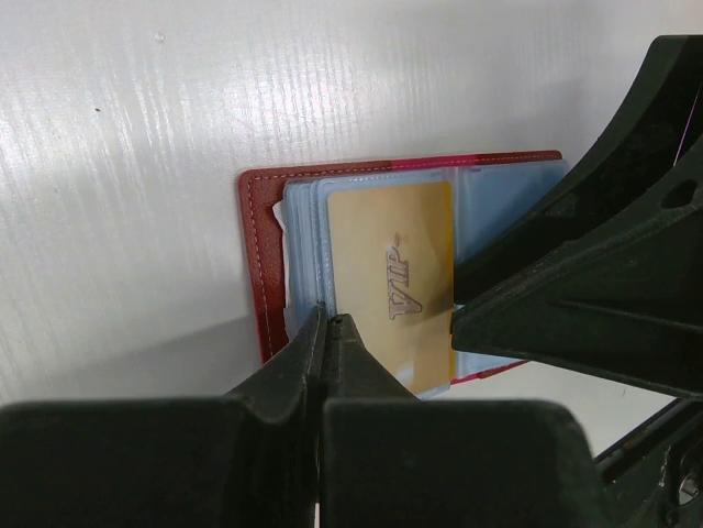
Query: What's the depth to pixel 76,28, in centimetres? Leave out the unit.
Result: 11.3
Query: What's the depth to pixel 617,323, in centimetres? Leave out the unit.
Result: 13.5
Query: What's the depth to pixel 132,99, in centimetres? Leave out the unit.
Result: 12.2
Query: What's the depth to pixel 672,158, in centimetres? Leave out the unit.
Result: 14.8
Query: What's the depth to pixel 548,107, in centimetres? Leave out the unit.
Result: 20.6
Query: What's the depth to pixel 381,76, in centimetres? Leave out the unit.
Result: 15.9
